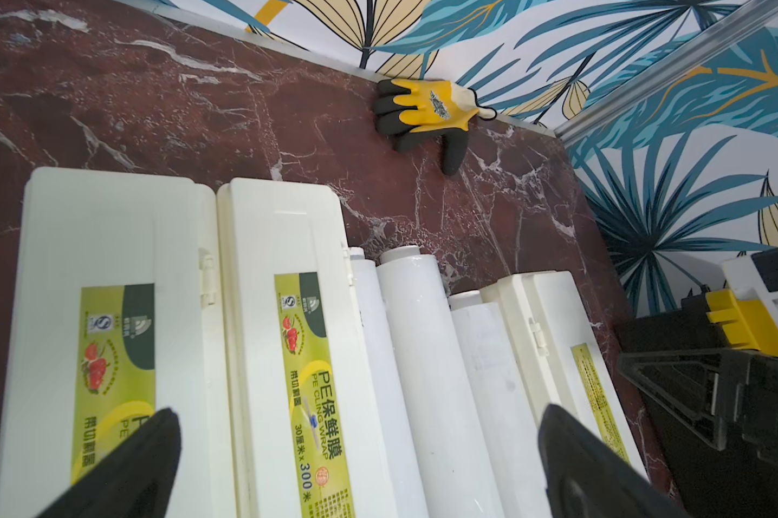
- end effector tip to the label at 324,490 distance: 5.1 in
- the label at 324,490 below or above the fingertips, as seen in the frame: below
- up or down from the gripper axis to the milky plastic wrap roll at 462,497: down
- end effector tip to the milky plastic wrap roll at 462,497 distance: 9.6 in
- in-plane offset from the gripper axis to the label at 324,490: 0.7 in to the left; 4.7 in down
